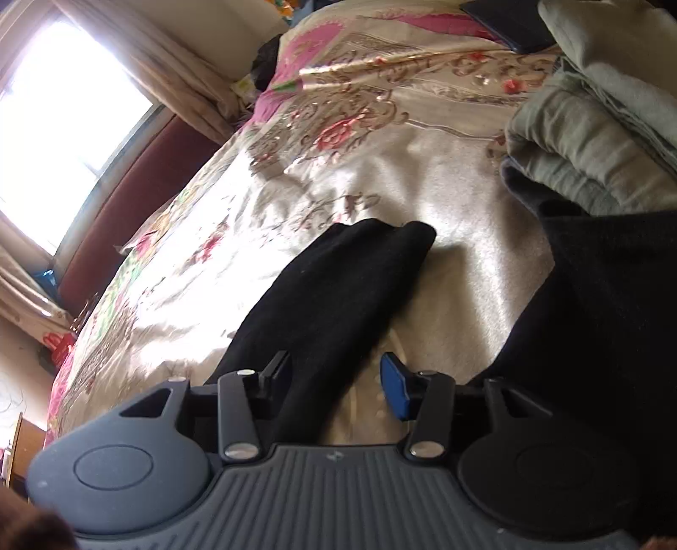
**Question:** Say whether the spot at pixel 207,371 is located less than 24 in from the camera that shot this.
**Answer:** yep

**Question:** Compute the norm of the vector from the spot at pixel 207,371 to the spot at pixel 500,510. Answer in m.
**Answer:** 0.28 m

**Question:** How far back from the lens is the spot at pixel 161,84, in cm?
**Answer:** 138 cm

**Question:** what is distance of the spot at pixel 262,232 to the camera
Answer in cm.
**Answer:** 37 cm

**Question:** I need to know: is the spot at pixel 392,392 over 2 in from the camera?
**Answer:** yep

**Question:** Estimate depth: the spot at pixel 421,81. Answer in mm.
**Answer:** 311 mm

